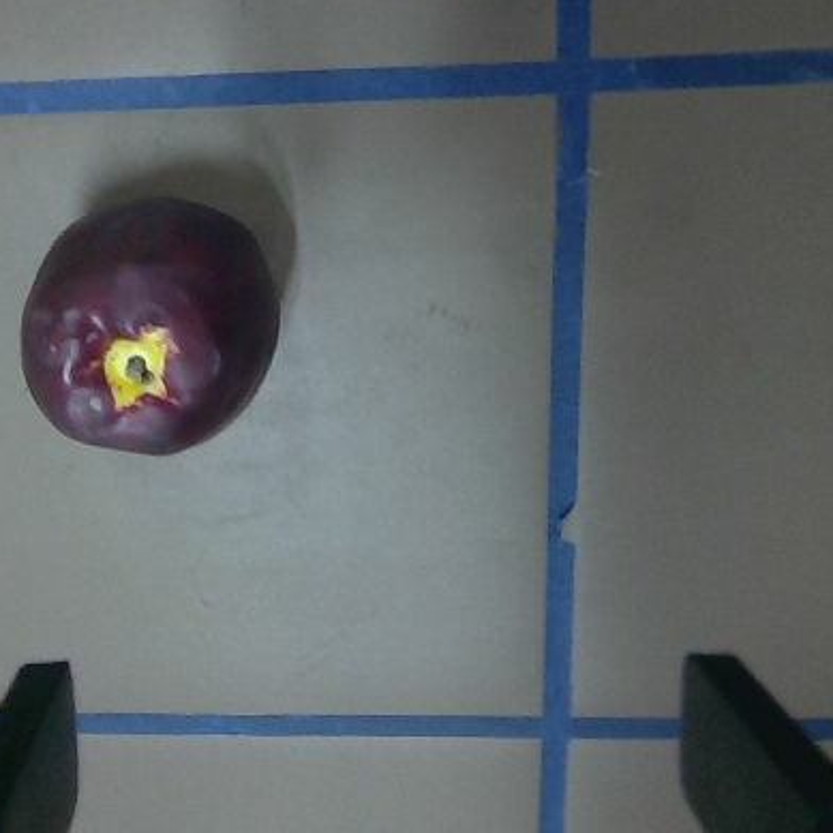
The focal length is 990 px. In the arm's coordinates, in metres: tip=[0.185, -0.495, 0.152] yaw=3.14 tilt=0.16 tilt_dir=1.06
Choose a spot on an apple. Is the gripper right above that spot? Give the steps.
Apple: at (153, 303)
Going straight down, the gripper lands at: (376, 360)
Offset right in the picture ~ -0.058 m
Offset up in the picture ~ 0.038 m
Picture right, in the arm's axes = (cos(yaw), sin(yaw)) = (cos(3.14), sin(3.14)) = (-1.000, 0.002)
Picture up, in the arm's axes = (-sin(yaw), cos(yaw)) = (-0.002, -1.000)
Move = offset right * picture right + offset up * picture up = -0.058 * (-1.000, 0.002) + 0.038 * (-0.002, -1.000) = (0.058, -0.038) m
New position = tip + move = (0.185, -0.495) + (0.058, -0.038) = (0.243, -0.533) m
Distance to move = sqrt(0.058**2 + (-0.038)**2) = 0.069 m
Lined up (within 0.02 m)? 0.069 >= 0.02, so no
